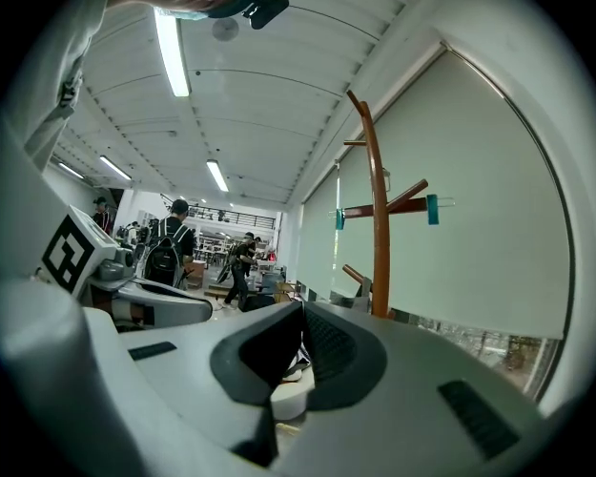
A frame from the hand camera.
- I'd like the distance from the camera to the spot at column 345, row 114.
Options: 3.8 feet | 2.0 feet | 1.0 feet
- 3.8 feet
- How far is the stand at column 380, row 232 to the spot at column 345, row 114?
Options: 1.2 feet | 0.5 feet | 5.3 feet | 2.5 feet
- 5.3 feet
- Measure the straight-line distance from the spot at column 316, row 97 to the spot at column 297, row 201.
Options: 4.6 feet | 7.9 feet | 23.4 feet | 13.6 feet
- 7.9 feet
- Not the pixel distance, the real one: how far is the spot at column 224, row 188 from the spot at column 262, row 230?
Options: 5.2 feet | 7.8 feet
- 5.2 feet
- Is the separation between the spot at column 224, row 188 and the camera under 20 feet?
Options: No | Yes
- Yes
